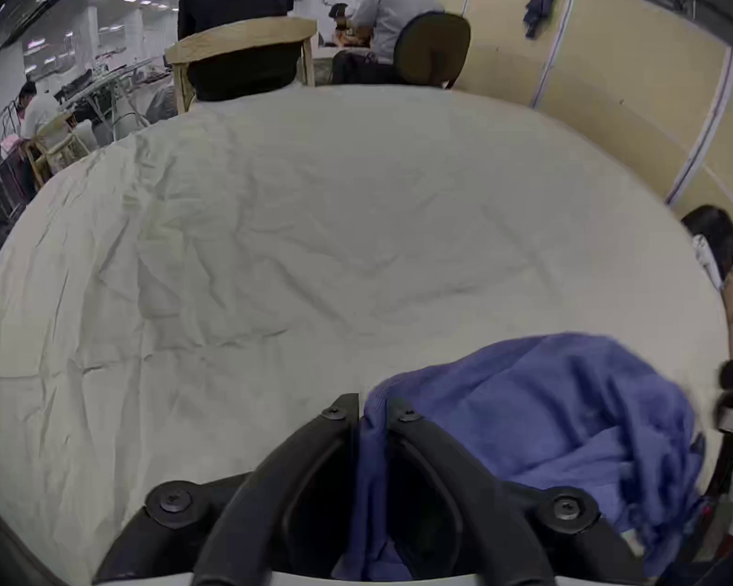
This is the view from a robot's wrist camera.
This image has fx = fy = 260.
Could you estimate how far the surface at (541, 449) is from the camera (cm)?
12.4 centimetres

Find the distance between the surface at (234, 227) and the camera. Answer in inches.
9.1 inches

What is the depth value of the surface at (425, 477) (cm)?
6.3 centimetres

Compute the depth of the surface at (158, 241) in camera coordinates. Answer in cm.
21.7 centimetres

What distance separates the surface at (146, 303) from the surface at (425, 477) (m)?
0.239 metres

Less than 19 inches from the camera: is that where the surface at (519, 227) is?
yes

